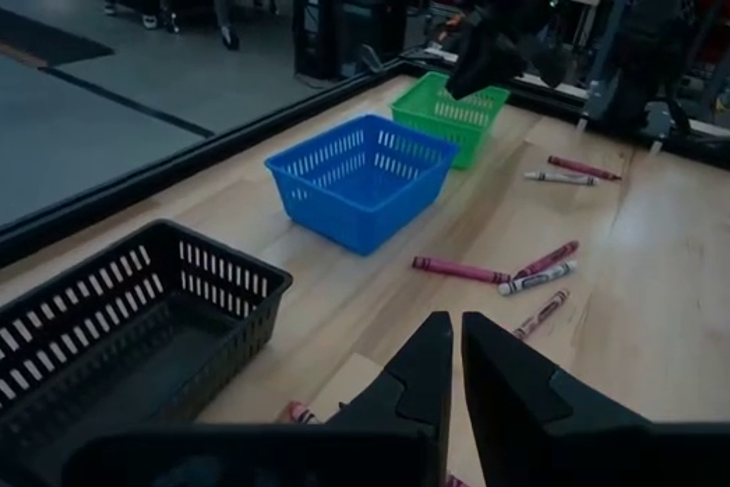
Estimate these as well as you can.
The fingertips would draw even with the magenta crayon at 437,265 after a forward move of 25.5 cm.
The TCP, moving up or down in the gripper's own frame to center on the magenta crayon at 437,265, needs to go 8.1 cm down.
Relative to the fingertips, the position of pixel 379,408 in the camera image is lower.
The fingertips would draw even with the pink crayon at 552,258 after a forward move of 28.5 cm.
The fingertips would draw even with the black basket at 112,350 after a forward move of 14.5 cm.
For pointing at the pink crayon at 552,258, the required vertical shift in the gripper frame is down.
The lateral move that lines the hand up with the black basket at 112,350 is 20.3 cm left.
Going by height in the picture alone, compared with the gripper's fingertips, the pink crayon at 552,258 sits higher.
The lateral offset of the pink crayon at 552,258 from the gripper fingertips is 10.7 cm right.
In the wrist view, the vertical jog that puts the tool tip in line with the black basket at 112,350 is 9.6 cm down.
